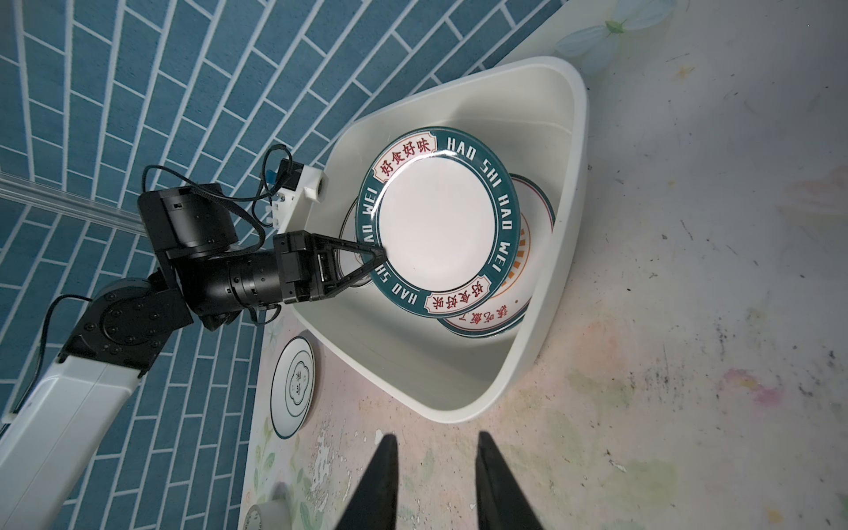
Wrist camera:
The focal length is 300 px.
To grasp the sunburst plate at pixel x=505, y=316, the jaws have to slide right.
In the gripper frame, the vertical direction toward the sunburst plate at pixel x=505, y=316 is down.
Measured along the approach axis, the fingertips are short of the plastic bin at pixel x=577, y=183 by 165 mm.
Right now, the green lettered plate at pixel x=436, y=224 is 242 mm from the gripper tips.
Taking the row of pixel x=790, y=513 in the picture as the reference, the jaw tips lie above it.
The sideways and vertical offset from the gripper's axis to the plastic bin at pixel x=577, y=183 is 111 mm to the right and 46 mm up.
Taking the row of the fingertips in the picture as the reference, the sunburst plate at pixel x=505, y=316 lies above it.
